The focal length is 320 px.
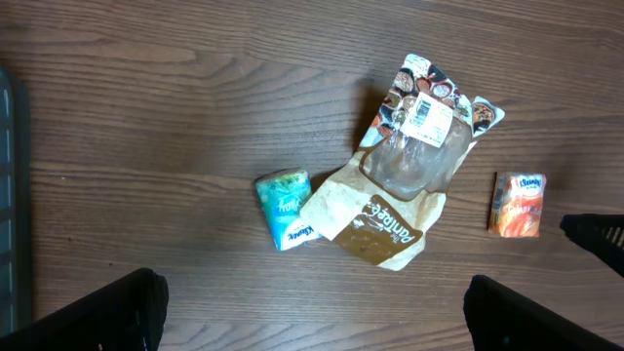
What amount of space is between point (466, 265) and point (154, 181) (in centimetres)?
37.1

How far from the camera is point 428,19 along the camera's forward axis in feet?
1.15

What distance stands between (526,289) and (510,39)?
31.4 centimetres

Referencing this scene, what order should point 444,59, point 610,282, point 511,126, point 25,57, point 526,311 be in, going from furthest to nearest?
1. point 610,282
2. point 511,126
3. point 444,59
4. point 25,57
5. point 526,311

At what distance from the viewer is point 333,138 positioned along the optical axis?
1.128ft

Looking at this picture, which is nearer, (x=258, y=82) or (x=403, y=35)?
(x=258, y=82)

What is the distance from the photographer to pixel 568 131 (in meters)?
0.40

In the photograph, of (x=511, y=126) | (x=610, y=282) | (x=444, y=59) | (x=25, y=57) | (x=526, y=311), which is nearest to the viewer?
(x=526, y=311)

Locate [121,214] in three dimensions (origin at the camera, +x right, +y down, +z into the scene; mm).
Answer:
(-192, 38, 314)

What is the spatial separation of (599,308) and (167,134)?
1.959 ft

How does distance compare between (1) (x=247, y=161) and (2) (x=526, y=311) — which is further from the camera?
(1) (x=247, y=161)

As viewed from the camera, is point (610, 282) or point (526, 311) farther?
point (610, 282)

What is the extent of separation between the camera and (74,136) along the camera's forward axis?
29.9 cm

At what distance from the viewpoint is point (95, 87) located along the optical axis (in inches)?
11.73

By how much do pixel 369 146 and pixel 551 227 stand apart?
285 millimetres

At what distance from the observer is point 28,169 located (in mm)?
294

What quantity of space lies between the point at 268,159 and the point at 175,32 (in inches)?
6.00

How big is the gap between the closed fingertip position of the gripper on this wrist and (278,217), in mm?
221

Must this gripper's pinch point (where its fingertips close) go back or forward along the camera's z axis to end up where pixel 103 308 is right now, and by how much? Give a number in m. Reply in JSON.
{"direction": "back", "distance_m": 0.024}

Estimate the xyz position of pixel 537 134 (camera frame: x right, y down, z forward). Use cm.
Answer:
(27.7, -5.3, 38.9)

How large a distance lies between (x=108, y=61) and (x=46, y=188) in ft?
0.44

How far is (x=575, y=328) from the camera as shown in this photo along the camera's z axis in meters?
0.06

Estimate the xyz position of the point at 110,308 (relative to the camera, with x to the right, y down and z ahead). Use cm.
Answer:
(-4.8, 3.1, 7.4)

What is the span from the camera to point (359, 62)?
340 millimetres

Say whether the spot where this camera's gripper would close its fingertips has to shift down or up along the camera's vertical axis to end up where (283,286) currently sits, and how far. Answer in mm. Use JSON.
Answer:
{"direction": "down", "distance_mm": 87}

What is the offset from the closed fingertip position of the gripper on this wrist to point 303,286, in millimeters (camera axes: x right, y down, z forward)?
(-11, 89, 260)

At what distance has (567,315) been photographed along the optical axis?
426 millimetres
